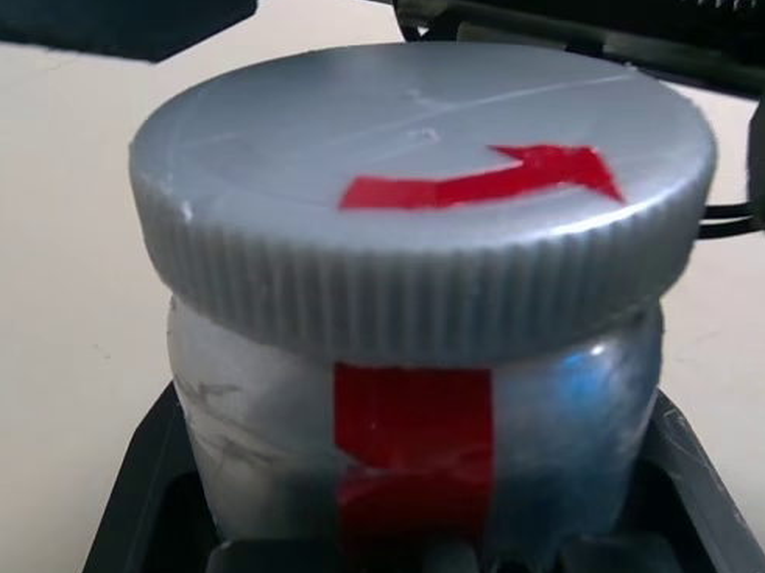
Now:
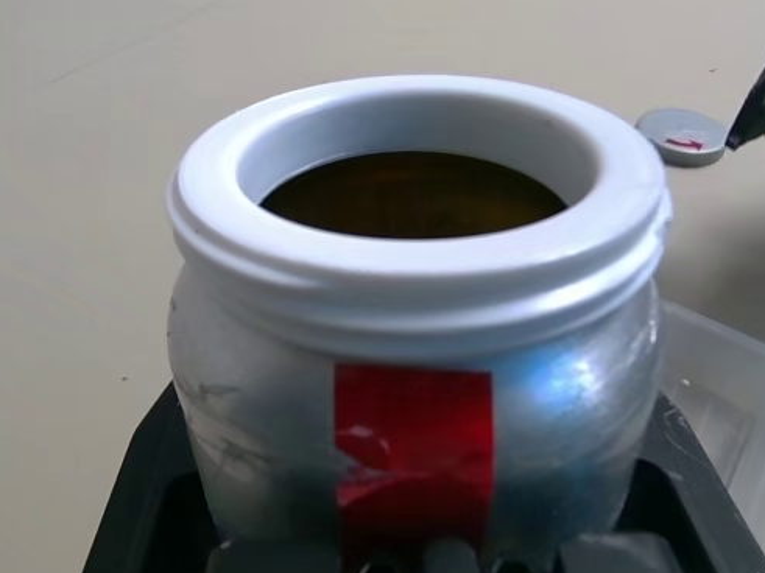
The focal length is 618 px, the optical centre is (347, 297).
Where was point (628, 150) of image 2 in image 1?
moved
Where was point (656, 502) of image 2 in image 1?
on the gripper
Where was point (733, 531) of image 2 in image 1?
on the gripper
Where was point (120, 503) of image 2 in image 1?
on the gripper
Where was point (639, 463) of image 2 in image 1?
on the gripper
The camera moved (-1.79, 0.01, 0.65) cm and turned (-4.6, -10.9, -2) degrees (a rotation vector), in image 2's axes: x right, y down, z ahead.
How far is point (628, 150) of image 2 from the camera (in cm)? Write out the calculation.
Same point in image 1: it moved, so can't triangulate
Estimated depth ≈ 7.2 cm
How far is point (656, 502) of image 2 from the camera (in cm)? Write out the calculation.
Same point in image 1: it moves with the camera, so can't triangulate
Estimated depth ≈ 7.7 cm
